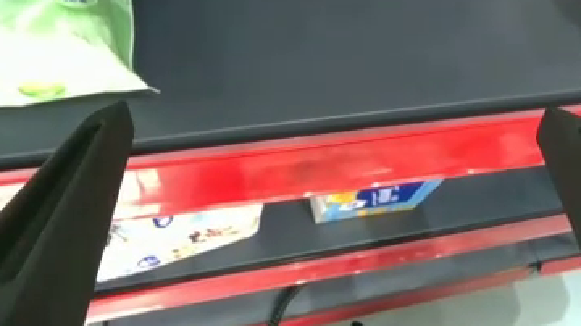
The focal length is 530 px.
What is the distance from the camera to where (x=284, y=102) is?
28.2 centimetres

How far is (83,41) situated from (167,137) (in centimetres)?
6.2

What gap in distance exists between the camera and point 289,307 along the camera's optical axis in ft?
3.429

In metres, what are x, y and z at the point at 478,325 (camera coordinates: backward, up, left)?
(-1.170, -0.358, -0.415)

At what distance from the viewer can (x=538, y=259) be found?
1.108 m

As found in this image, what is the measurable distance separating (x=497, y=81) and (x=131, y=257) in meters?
0.441

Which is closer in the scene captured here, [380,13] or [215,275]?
[380,13]

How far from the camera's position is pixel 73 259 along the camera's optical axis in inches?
3.66

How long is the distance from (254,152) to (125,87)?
7.1 centimetres

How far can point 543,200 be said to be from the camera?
73.8 centimetres

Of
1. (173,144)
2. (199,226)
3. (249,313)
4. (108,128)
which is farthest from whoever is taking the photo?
(249,313)

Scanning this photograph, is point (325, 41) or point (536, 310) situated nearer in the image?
point (325, 41)

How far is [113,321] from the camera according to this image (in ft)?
3.318

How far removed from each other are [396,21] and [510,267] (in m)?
0.933

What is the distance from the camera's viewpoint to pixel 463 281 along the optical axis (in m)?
1.109

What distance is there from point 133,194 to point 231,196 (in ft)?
0.168

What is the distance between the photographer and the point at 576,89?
0.304 metres

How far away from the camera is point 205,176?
27.6cm

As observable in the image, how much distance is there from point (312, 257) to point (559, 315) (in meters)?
0.811

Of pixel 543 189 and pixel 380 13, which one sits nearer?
pixel 380 13

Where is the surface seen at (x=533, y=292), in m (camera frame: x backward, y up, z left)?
(-1.202, -0.296, -0.554)

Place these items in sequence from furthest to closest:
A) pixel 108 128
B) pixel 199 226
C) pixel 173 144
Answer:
pixel 199 226 > pixel 173 144 > pixel 108 128

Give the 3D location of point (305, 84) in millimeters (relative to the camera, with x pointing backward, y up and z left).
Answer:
(-287, 43, -8)
